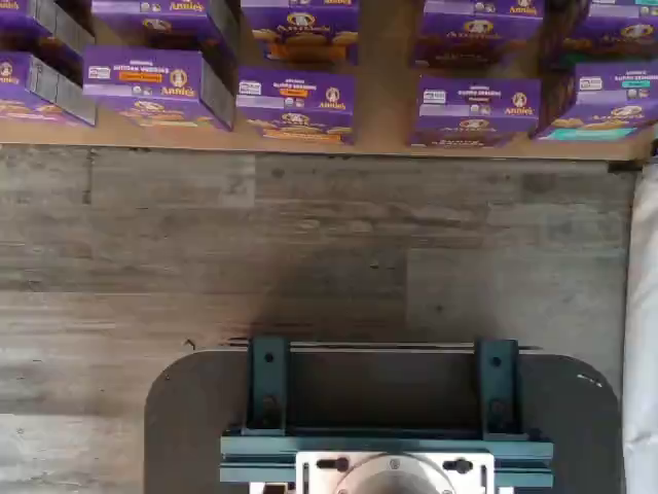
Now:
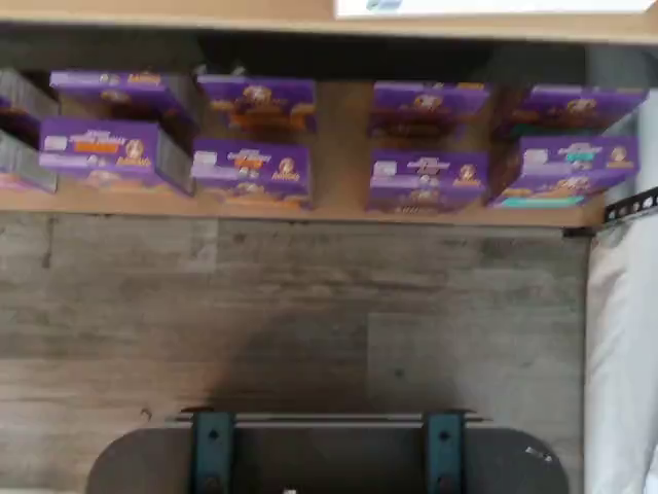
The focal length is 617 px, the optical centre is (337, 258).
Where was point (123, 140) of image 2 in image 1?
[167, 70]
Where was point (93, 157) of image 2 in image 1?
[137, 87]
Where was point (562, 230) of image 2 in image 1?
[608, 164]
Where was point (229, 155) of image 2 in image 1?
[275, 85]
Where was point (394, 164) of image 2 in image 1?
[443, 92]
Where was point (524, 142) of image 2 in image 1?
[579, 69]
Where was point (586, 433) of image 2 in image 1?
[625, 367]
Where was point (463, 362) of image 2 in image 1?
[502, 298]
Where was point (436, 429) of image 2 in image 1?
[488, 355]
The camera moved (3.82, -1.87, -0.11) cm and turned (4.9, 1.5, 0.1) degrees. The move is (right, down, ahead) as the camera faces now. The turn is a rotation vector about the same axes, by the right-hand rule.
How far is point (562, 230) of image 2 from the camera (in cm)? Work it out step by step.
Match in image 1: (608, 164)
Lens distortion: small
With the camera's turn undone = (608, 164) rotated by (-4.9, -1.5, -0.1) degrees = (586, 218)
Shift in x = 586 - 562 = 24 px
Pixels from centre = 586 - 337 = 249 px
Depth = (focal length * move right - pixels from centre * move ahead) / shift = (617 * 3.82 - 249 * (-0.11)) / 24 = (2356.94 - (-27.39)) / 24 = 2384.33 / 24 = 99.3 cm
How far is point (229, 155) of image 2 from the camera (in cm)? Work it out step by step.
Match in image 1: (275, 85)
Lens distortion: small
With the camera's turn undone = (275, 85) rotated by (-4.9, -1.5, -0.1) degrees = (260, 140)
Shift in x = 260 - 229 = 31 px
Pixels from centre = 260 - 337 = -77 px
Depth = (focal length * move right - pixels from centre * move ahead) / shift = (617 * 3.82 - (-77) * (-0.11)) / 31 = (2356.94 - 8.47) / 31 = 2348.47 / 31 = 75.8 cm
